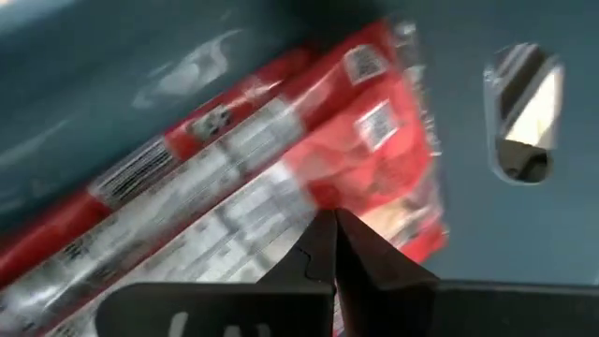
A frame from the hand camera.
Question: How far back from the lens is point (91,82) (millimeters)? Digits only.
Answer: 102

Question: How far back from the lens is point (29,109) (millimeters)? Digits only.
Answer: 96

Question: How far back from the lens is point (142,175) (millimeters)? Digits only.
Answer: 103

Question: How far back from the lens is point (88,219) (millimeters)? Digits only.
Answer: 99

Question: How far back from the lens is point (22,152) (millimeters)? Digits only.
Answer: 97

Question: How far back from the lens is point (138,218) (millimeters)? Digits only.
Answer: 93

